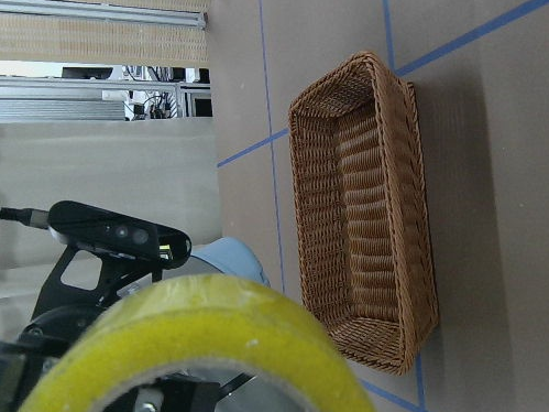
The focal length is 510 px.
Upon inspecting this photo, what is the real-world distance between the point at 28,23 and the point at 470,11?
1.554m

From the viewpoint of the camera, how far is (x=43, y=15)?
4.060ft

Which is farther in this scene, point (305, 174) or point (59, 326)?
point (305, 174)

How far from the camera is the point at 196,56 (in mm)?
1854

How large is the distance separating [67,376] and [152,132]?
181.2 cm

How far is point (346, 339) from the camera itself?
646 mm

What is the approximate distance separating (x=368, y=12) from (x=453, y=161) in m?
0.246

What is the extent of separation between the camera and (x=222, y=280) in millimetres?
127

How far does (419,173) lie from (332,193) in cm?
17.9

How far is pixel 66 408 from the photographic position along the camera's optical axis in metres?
0.109

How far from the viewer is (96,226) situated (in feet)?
0.984

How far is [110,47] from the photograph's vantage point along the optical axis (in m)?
1.765

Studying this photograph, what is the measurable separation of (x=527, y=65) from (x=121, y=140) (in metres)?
1.575

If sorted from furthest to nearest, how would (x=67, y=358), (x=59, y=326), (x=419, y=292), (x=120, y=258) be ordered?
(x=419, y=292)
(x=120, y=258)
(x=59, y=326)
(x=67, y=358)

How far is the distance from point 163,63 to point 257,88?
92.6cm

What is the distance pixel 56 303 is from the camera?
0.302 meters

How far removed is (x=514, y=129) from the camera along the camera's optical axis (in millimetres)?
446

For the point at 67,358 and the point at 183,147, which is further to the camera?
the point at 183,147

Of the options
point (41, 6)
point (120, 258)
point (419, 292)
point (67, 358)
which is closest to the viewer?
point (67, 358)

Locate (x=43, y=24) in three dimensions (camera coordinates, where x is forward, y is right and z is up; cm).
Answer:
(164.9, -74.6, 58.5)

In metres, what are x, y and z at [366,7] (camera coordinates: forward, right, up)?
(0.649, 0.118, 0.254)

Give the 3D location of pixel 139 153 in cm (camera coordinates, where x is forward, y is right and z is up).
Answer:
(181.7, -48.2, 18.6)

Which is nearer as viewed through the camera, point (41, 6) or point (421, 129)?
point (421, 129)
